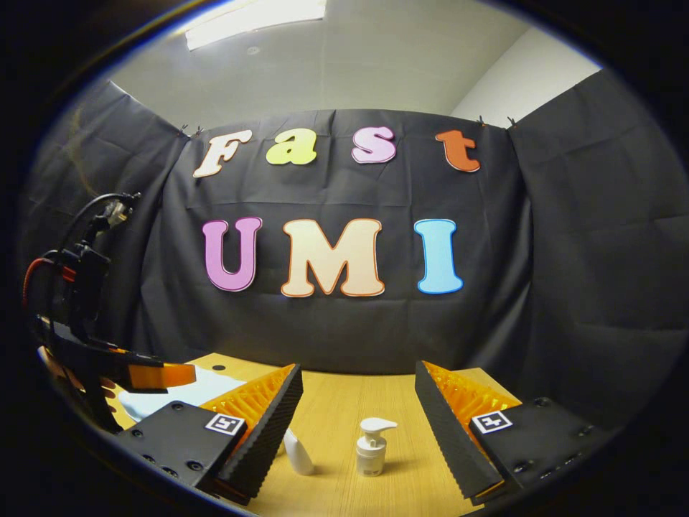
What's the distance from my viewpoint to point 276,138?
roughly 1021 mm

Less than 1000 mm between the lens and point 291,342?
yes

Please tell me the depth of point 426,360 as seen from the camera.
roughly 788 mm

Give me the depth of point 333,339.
roughly 826 mm

